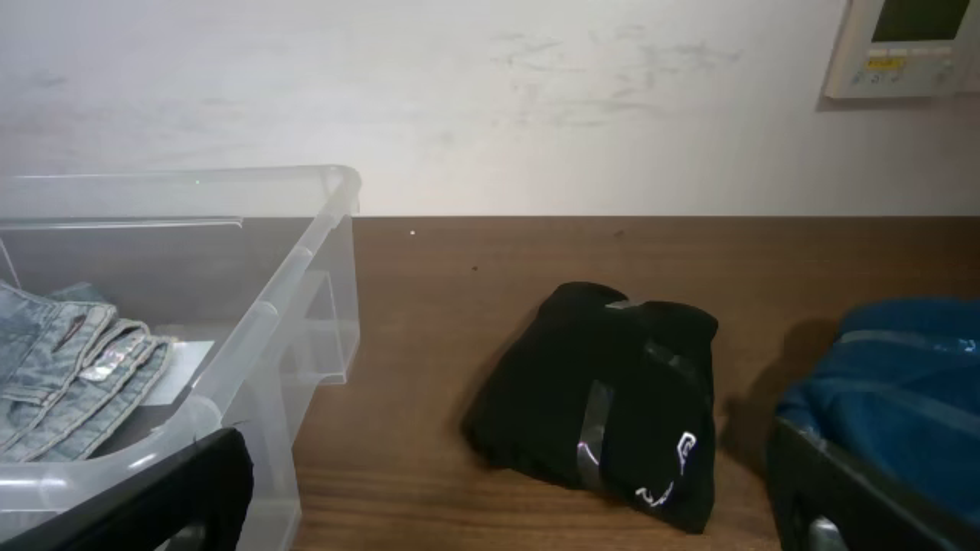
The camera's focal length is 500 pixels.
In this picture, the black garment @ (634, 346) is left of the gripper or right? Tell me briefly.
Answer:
The black garment @ (634, 346) lies to the gripper's right.
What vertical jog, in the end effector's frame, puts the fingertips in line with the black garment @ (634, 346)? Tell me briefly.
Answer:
It's 9.8 centimetres down in the gripper's frame.
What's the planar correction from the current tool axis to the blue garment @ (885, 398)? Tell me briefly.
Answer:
It's 21.6 centimetres right and 10.1 centimetres down.
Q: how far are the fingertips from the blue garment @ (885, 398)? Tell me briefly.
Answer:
Distance from the fingertips to the blue garment @ (885, 398): 27.9 centimetres.
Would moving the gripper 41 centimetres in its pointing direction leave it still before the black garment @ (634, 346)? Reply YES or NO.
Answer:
NO
